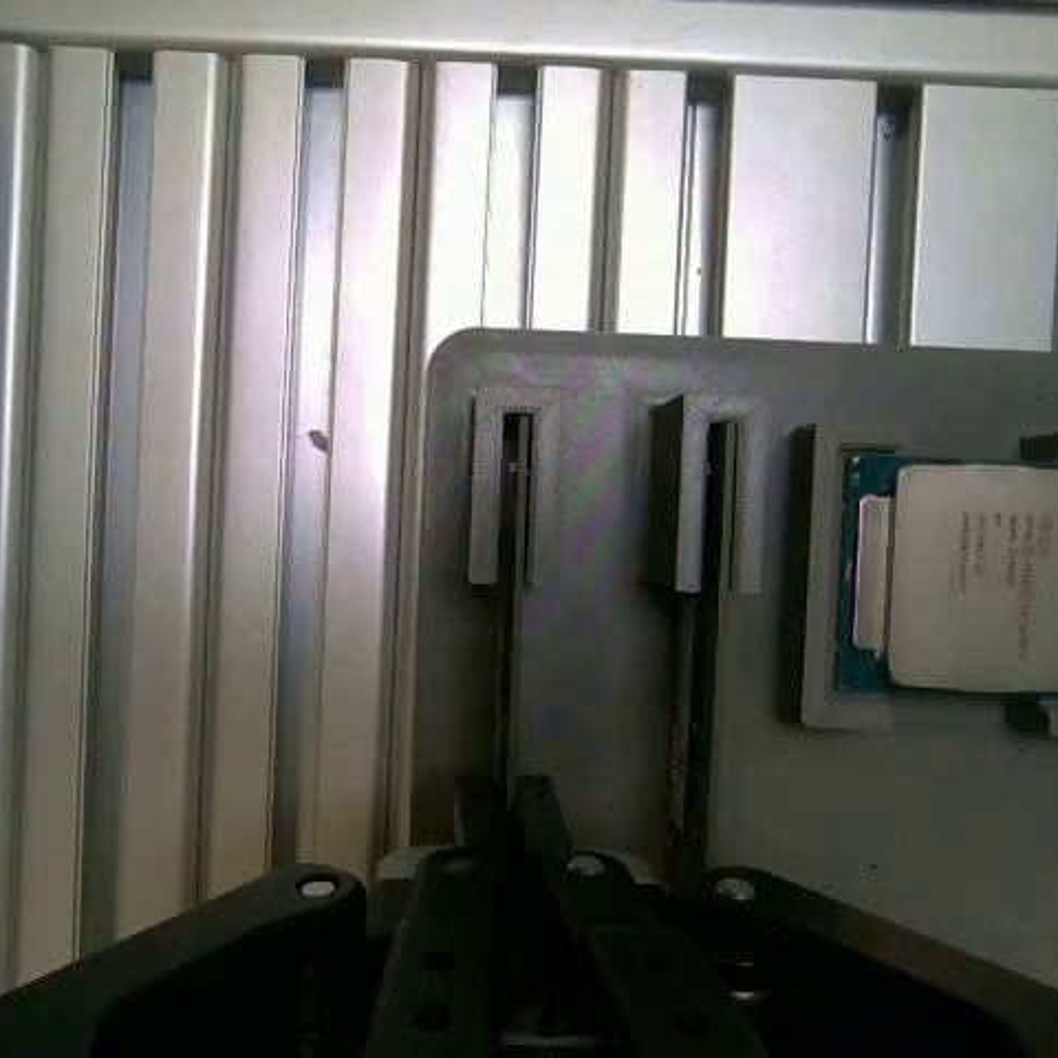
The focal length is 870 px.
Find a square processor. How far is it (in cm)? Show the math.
Position in the image: (981, 563)
Edges: (975, 691), (983, 464)
Apparent size = sqrt((983 - 975)^2 + (691 - 464)^2) = 227 px
Physical size ≈ 4.2 cm
Depth = focal length * physical size / apparent size = 870 * 4.2 / 227 = 16.1 cm
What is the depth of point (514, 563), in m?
0.15
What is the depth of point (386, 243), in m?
0.18
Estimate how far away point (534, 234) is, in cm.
18.2
